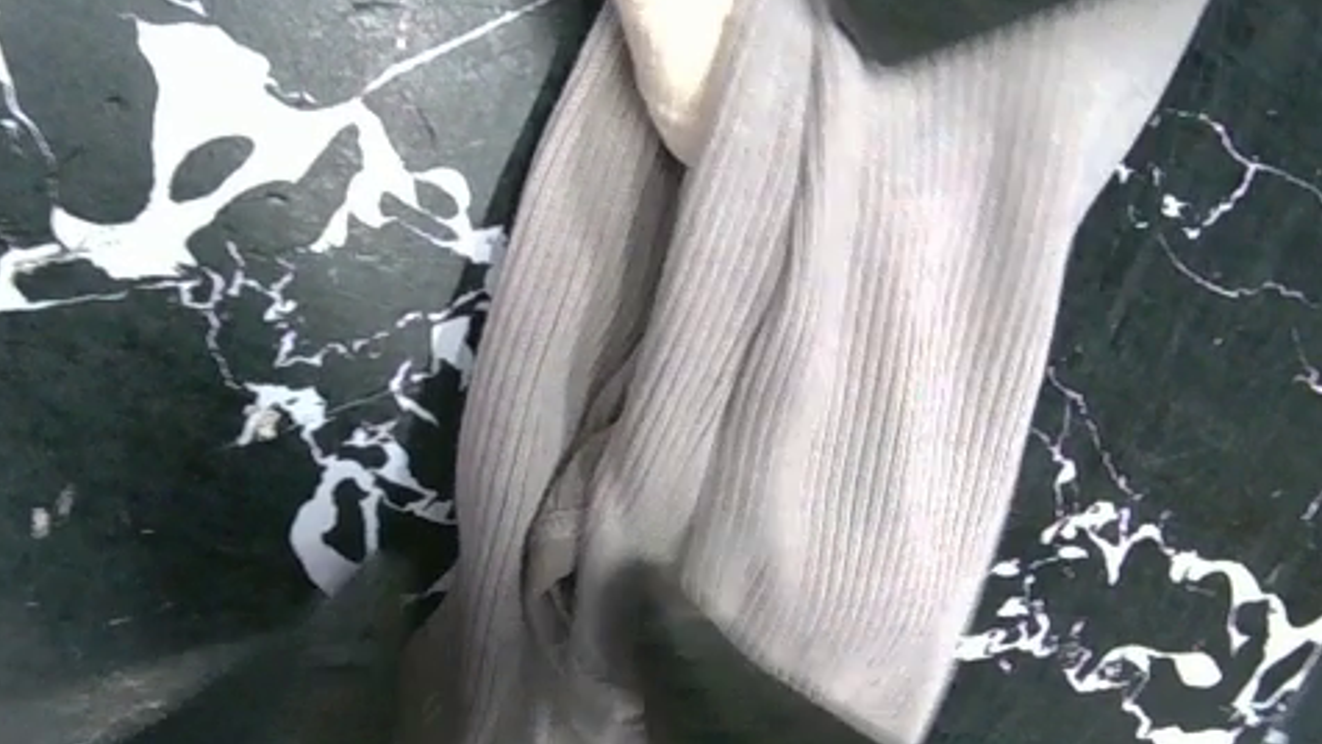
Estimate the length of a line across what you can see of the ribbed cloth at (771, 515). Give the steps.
True size ≈ 7.0 cm
Edges: (470, 401), (976, 594)
Size in the image = √((976 - 470)² + (594 - 401)²) = 542 px
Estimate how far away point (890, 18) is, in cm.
11.2
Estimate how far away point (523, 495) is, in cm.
14.6
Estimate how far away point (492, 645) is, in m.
0.152
